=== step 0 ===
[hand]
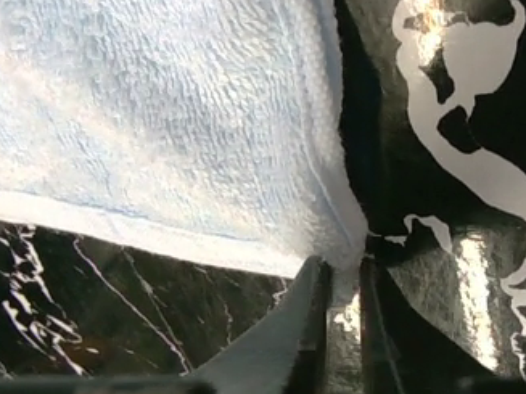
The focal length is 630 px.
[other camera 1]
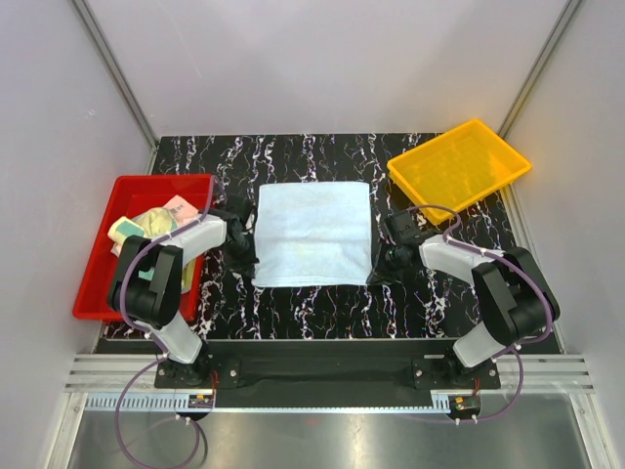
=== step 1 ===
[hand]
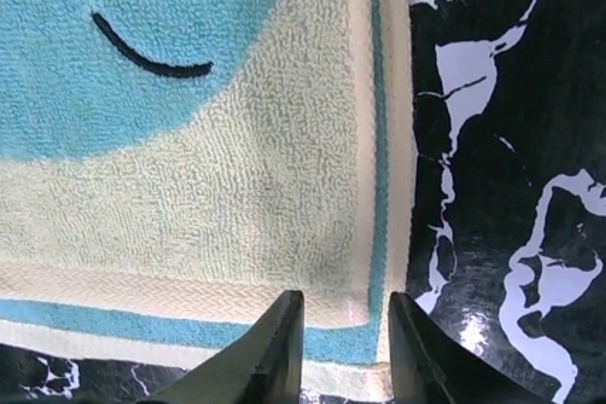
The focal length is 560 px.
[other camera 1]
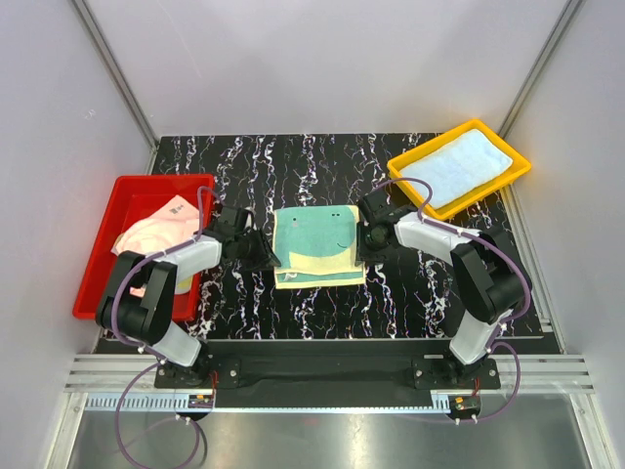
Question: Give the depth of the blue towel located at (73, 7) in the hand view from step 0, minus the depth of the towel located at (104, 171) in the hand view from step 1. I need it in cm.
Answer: -2.3 cm

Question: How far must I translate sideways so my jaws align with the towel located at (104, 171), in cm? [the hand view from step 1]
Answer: left 6.8 cm

